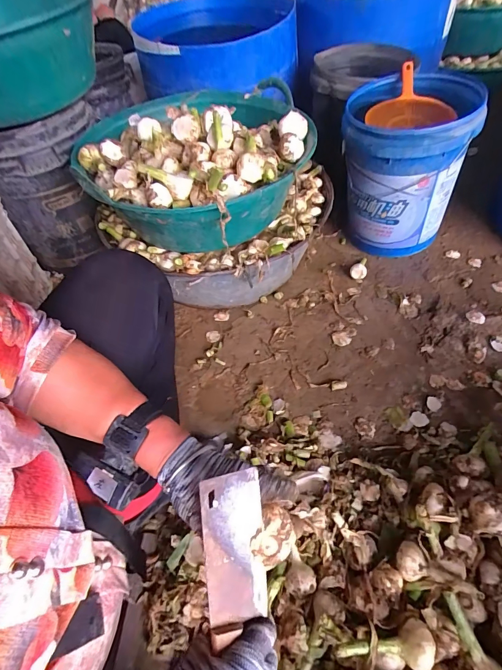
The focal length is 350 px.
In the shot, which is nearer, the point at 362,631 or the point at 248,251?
the point at 362,631

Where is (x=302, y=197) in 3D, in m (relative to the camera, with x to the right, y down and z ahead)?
(0.143, -0.379, 0.969)

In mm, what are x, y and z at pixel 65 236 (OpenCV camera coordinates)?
(-525, -278, 996)

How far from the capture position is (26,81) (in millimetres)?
698

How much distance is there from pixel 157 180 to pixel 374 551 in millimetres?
752

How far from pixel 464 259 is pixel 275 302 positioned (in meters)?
0.58

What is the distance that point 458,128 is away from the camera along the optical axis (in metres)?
0.79

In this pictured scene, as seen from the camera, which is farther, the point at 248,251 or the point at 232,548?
the point at 248,251

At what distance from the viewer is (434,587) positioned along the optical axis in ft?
1.67

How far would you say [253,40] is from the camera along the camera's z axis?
3.545 feet

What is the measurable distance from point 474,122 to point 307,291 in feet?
1.75

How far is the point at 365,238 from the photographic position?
1.10m

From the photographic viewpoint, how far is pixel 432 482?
0.60m

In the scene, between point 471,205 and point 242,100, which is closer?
point 242,100

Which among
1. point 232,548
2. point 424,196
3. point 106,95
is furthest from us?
point 106,95

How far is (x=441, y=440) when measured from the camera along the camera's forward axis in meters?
0.71

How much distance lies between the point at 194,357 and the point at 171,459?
0.56m

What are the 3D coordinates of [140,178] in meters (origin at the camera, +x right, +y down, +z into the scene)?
(-0.231, -0.326, 0.733)

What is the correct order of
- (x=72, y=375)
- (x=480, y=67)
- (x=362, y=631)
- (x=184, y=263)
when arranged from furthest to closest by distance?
1. (x=480, y=67)
2. (x=184, y=263)
3. (x=362, y=631)
4. (x=72, y=375)

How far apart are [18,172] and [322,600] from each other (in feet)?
3.47

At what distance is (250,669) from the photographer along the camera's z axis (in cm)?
28.5

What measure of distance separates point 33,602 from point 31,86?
0.89m

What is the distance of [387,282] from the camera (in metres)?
1.03
